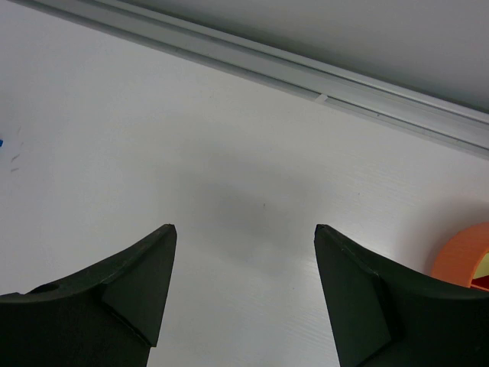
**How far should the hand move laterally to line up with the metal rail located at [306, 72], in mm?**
right 80 millimeters

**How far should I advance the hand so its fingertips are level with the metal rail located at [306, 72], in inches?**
11.6 inches

